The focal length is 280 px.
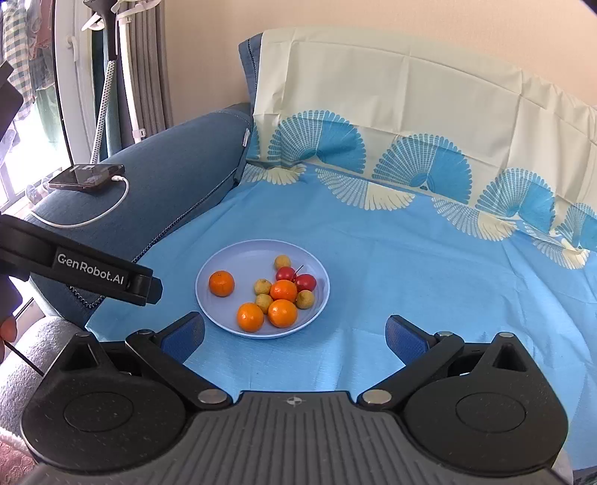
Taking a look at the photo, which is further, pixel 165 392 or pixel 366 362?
pixel 366 362

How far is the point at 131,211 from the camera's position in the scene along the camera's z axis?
38.1 cm

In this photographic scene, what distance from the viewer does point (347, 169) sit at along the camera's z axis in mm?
691

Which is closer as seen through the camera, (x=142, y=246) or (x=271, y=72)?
(x=142, y=246)

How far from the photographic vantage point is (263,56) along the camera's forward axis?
62.4 centimetres

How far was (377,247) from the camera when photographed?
1.663 feet

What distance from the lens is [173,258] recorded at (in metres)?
0.439

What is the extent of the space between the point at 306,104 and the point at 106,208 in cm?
52.7

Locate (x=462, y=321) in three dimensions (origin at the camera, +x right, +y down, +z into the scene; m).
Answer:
(0.256, 0.110, 0.368)

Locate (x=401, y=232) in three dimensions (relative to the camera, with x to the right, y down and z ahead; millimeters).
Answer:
(214, -36, 541)

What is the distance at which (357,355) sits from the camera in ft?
1.095

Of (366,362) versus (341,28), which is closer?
(366,362)

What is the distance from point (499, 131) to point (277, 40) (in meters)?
0.627

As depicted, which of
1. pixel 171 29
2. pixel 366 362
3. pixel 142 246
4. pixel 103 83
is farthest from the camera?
pixel 171 29

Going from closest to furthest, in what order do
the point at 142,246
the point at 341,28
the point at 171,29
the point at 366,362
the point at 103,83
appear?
1. the point at 366,362
2. the point at 142,246
3. the point at 341,28
4. the point at 103,83
5. the point at 171,29

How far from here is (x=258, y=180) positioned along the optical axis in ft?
2.198

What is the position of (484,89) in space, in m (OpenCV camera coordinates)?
(0.467, -0.399, 0.488)

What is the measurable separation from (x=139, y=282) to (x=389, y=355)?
31.6 centimetres

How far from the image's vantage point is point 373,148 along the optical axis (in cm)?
64.3

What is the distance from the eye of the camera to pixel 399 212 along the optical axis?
0.600 m

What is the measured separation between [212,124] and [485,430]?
0.726 m

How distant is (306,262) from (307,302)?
0.274 ft
